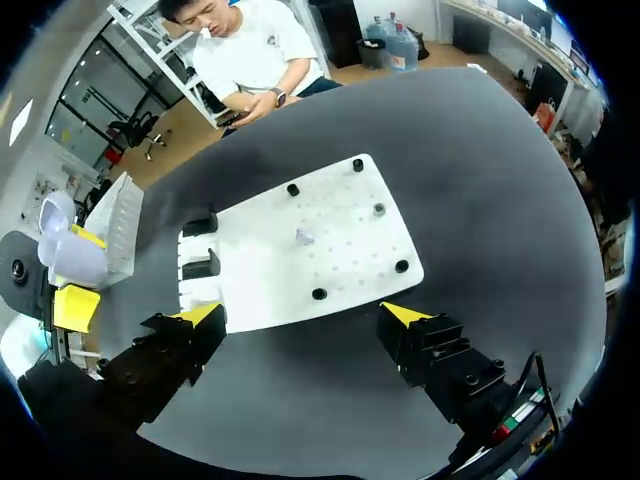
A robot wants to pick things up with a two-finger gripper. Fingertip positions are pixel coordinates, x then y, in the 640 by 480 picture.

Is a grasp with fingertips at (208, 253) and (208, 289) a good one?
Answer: Yes

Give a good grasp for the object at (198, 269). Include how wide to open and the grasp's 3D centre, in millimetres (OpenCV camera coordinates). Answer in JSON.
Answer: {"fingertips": [[206, 255], [209, 287]], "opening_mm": 43, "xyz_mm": [-125, 47, 240]}

